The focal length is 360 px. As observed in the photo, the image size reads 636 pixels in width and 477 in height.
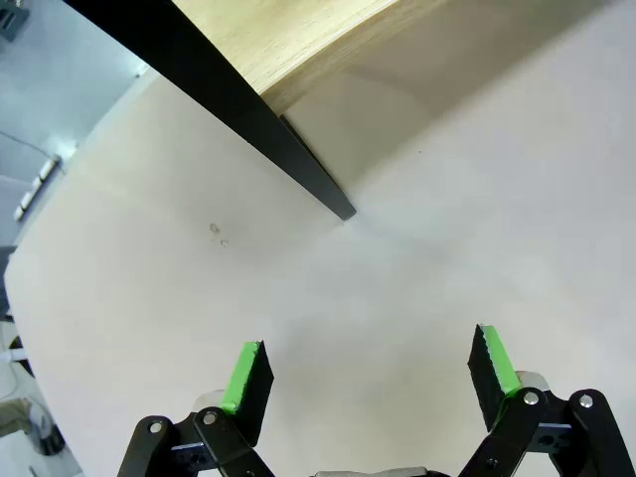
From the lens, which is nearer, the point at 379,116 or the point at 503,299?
the point at 503,299

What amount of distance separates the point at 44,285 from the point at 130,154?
162 mm

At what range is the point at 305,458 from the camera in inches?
8.91

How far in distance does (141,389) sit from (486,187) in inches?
11.93

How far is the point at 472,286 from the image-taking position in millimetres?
220

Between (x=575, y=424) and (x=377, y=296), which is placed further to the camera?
(x=377, y=296)

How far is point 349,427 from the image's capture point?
0.224 meters

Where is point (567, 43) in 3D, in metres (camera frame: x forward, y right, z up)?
(0.220, 0.215, 0.172)

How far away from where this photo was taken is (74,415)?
265mm

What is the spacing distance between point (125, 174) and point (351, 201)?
193 mm

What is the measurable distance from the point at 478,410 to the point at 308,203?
185 millimetres

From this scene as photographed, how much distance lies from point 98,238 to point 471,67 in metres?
0.335

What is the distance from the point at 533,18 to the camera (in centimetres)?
22.7

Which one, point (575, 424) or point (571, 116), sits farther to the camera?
point (571, 116)

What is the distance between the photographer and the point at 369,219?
0.773 feet

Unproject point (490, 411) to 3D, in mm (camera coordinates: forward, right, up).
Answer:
(103, 58, -57)

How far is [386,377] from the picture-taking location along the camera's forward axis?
223mm

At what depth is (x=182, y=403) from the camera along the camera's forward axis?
24.6 cm

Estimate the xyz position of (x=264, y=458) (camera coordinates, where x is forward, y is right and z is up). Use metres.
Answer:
(0.232, -0.039, -0.159)

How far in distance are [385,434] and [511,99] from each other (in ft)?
0.839

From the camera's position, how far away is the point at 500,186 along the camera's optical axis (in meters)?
0.222
